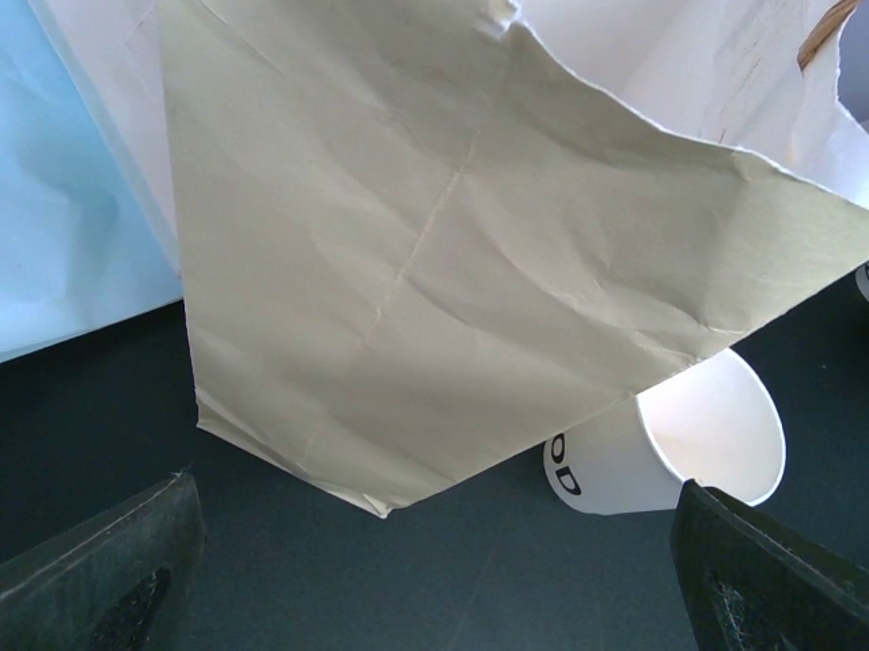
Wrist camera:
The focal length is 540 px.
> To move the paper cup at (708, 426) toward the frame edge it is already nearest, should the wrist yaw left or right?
left
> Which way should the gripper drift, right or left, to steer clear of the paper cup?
left
